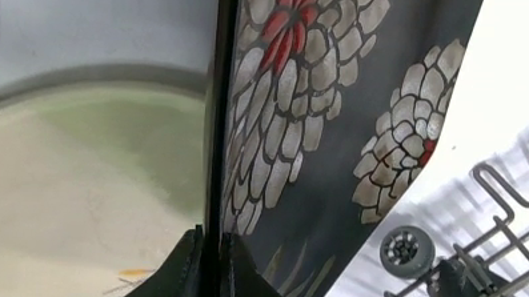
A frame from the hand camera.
| the black square floral plate distance from lens (cm) | 19 |
| the rack wheel grasp width (cm) | 4 |
| measured depth of the rack wheel (cm) | 34 |
